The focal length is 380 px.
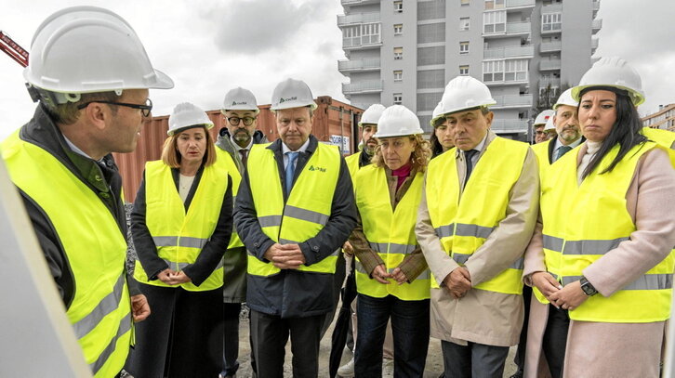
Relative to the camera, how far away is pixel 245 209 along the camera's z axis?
2523 millimetres

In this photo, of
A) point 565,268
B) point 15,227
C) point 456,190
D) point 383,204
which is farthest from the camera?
point 383,204

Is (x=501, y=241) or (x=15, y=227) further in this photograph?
(x=501, y=241)

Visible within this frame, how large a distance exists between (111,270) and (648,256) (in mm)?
2143

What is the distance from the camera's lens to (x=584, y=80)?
1989 mm

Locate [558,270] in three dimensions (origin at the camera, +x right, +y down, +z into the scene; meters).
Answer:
(1.11, 0.41, 1.93)

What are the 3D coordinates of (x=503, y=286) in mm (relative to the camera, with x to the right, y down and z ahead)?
(925, 544, 2137)

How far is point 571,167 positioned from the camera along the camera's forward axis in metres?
2.01

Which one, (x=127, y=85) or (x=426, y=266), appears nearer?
(x=127, y=85)

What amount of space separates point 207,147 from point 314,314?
57.1 inches

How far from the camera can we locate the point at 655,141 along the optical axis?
1.78 metres

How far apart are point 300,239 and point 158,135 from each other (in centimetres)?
739

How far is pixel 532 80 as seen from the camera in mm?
39125

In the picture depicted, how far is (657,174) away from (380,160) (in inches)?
62.0

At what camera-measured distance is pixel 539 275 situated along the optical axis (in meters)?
2.00

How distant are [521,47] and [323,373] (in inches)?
1519

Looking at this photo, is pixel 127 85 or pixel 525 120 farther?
pixel 525 120

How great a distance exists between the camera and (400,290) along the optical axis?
262cm

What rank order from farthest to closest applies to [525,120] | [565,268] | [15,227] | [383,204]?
[525,120] > [383,204] > [565,268] > [15,227]

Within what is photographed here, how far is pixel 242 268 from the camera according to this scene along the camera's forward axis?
10.2 ft

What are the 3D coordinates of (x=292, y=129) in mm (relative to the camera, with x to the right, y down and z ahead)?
(-295, -390, 2510)

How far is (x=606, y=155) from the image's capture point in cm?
187

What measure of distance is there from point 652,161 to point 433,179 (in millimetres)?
1096
